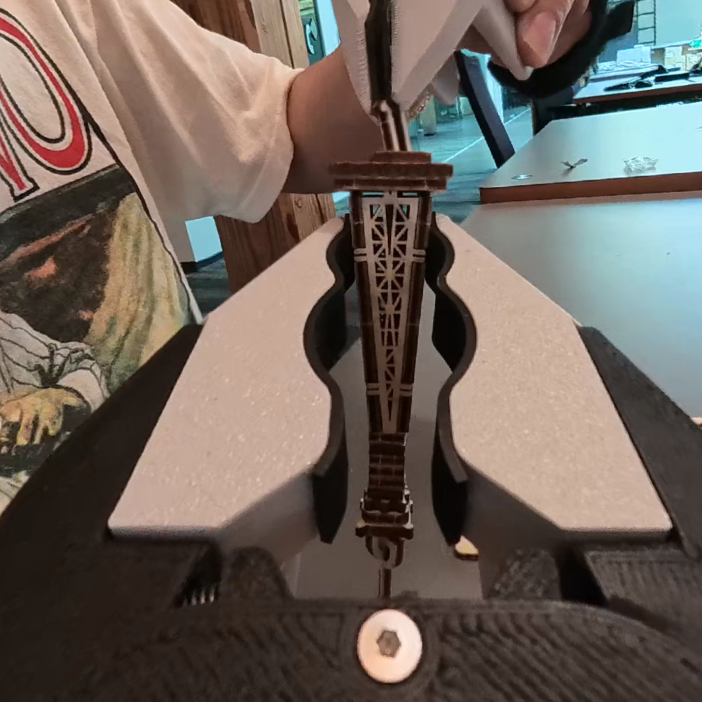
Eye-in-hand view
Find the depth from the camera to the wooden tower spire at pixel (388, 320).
12.7 centimetres.
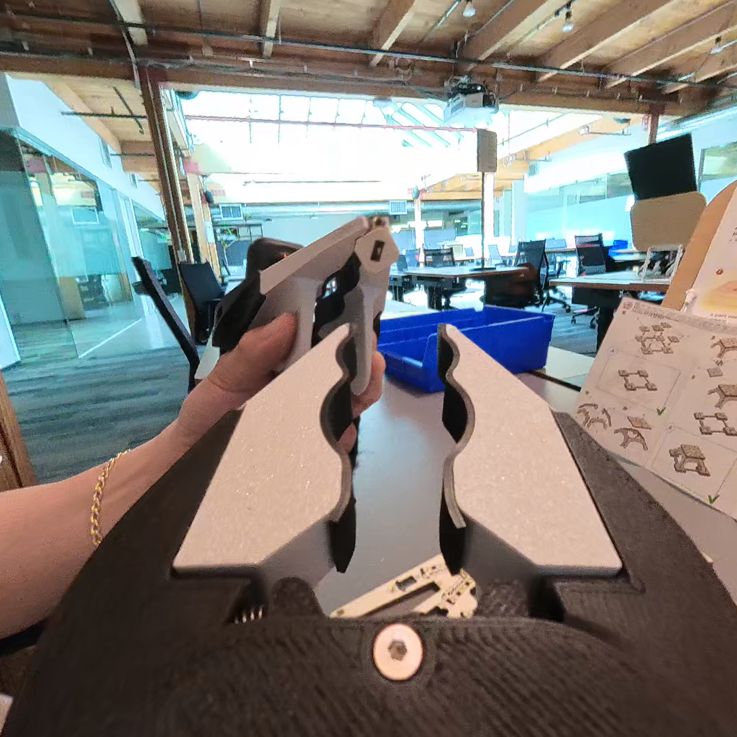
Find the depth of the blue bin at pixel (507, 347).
71.9 centimetres.
